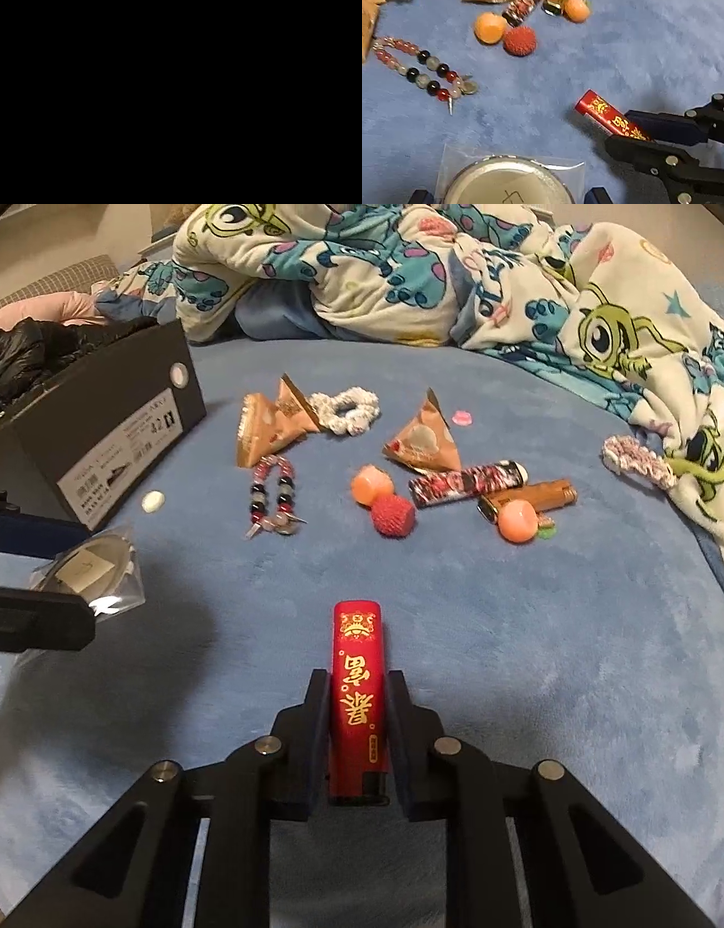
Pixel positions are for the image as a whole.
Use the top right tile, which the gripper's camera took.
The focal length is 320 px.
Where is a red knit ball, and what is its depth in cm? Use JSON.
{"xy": [520, 40], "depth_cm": 24.3}
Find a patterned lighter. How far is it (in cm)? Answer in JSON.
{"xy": [530, 1], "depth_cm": 27.3}
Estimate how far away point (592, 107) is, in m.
0.206
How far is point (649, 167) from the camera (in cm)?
17.4
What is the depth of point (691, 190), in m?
0.141
